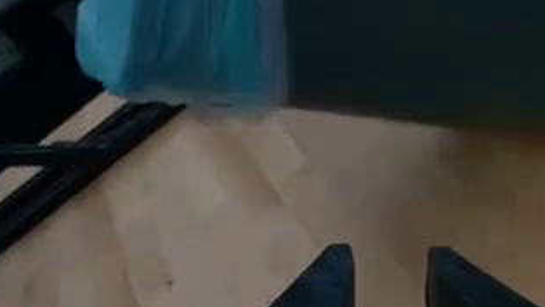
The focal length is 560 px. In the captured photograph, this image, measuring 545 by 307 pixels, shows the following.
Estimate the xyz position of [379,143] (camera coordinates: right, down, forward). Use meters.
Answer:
(0.105, -0.010, 0.538)

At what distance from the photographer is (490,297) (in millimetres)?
76

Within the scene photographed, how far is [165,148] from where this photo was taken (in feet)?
2.417

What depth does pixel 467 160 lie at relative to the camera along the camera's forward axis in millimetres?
465

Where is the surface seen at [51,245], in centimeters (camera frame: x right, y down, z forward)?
(-27.0, 11.4, 71.5)

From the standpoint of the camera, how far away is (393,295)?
16.54 inches

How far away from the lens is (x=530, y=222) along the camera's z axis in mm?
394

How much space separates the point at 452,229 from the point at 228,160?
303 mm

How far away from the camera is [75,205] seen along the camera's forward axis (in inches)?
29.52

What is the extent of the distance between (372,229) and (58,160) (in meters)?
0.453

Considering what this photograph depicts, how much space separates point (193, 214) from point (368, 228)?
0.215 meters

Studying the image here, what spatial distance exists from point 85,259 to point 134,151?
0.541 ft

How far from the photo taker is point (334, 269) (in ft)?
0.297

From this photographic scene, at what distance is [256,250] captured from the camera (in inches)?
20.70

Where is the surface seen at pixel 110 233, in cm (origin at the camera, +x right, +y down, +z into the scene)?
(-18.6, 9.3, 66.7)

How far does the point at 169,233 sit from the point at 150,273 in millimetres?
49

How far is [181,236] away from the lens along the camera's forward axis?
1.952 ft
